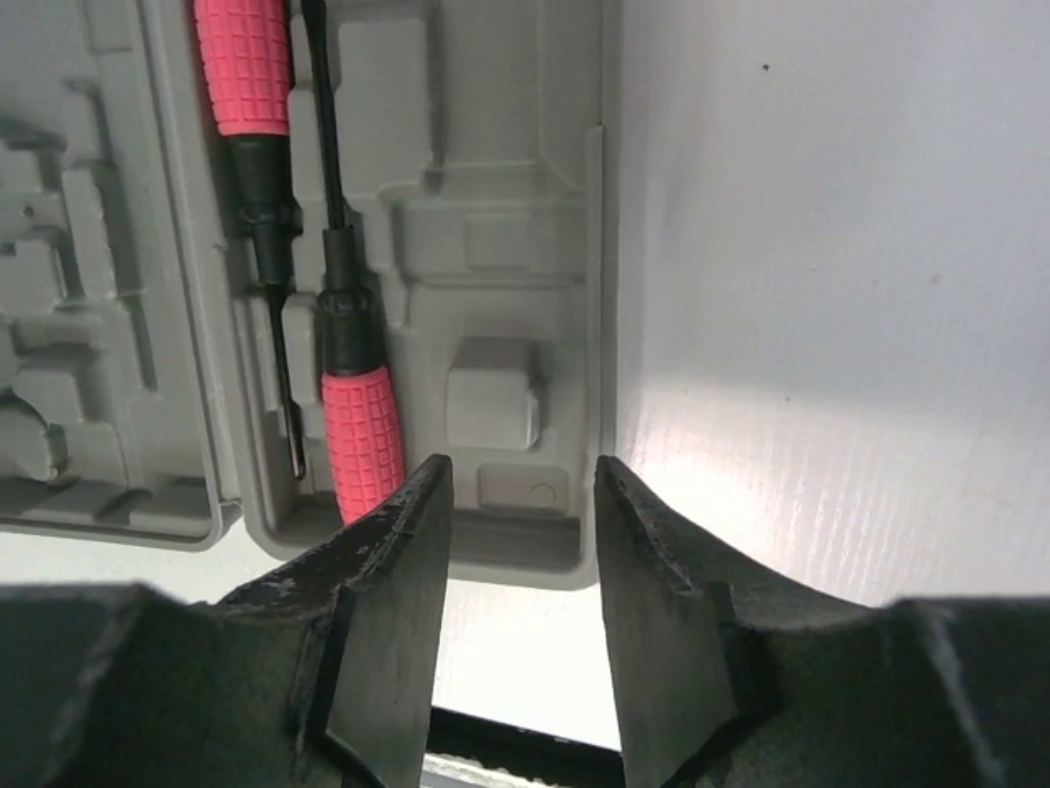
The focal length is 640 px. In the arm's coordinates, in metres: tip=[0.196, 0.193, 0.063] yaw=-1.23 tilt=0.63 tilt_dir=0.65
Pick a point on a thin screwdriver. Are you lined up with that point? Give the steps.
Thin screwdriver: at (241, 33)
Where the gripper would land if lowered vertically: (555, 405)
Offset right in the picture ≈ -0.082 m
Offset up in the picture ≈ 0.101 m
Picture right, in the arm's axes = (cos(yaw), sin(yaw)) = (cos(-1.23), sin(-1.23)) = (0.334, -0.942)
Picture up, in the arm's axes = (-sin(yaw), cos(yaw)) = (0.942, 0.334)
Move = offset right × picture right + offset up × picture up = -0.082 × (0.334, -0.942) + 0.101 × (0.942, 0.334) = (0.068, 0.111) m
Target = tip + move = (0.196, 0.193) + (0.068, 0.111) = (0.264, 0.304) m
Length of the move = √(0.068² + 0.111²) = 0.130 m
Lined up (within 0.02 m)? 0.130 ≥ 0.02, so no
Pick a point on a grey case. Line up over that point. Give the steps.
Grey case: at (140, 426)
Where the gripper would land if lowered vertically: (555, 405)
Offset right in the picture ≈ -0.152 m
Offset up in the picture ≈ -0.019 m
Picture right, in the arm's axes = (cos(yaw), sin(yaw)) = (cos(-1.23), sin(-1.23)) = (0.334, -0.942)
Picture up, in the arm's axes = (-sin(yaw), cos(yaw)) = (0.942, 0.334)
Move = offset right × picture right + offset up × picture up = -0.152 × (0.334, -0.942) + (-0.019) × (0.942, 0.334) = (-0.069, 0.137) m
Target = tip + move = (0.196, 0.193) + (-0.069, 0.137) = (0.127, 0.330) m
Length of the move = √((-0.069)² + 0.137²) = 0.153 m
Lined up before moving (within 0.02 m)? 0.153 ≥ 0.02, so no
